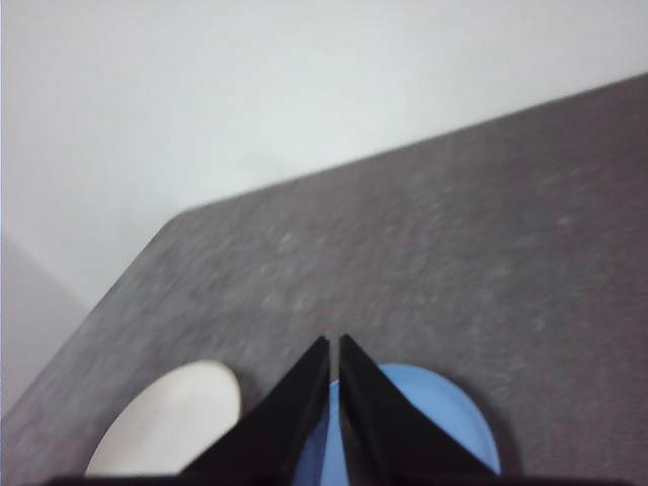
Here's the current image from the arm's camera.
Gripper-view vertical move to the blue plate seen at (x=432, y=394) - down
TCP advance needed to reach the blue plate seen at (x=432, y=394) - 0.212 meters
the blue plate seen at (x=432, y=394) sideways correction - 0.085 meters to the right
